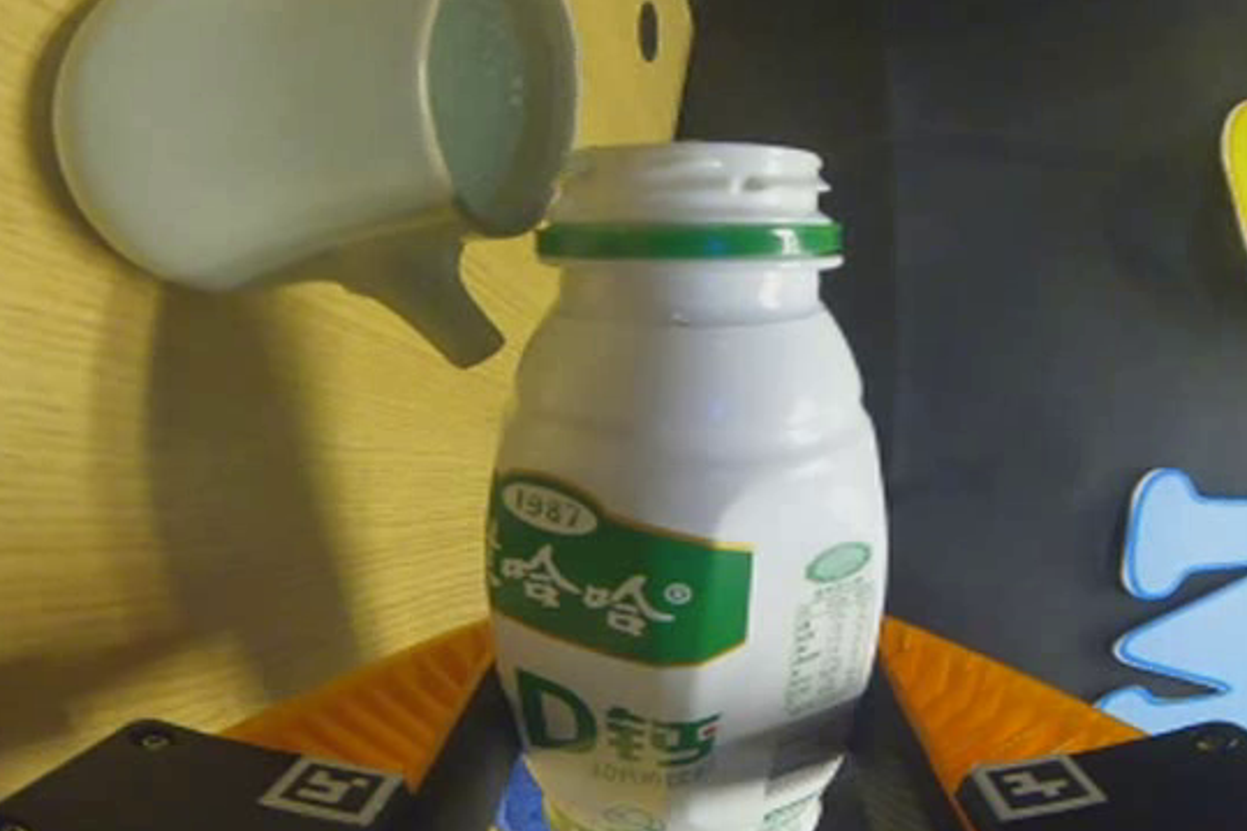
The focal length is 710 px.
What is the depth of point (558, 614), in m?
0.091
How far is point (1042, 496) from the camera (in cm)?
45.9
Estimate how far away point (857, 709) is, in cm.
10.8
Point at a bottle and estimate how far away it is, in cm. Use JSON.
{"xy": [690, 549], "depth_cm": 8.2}
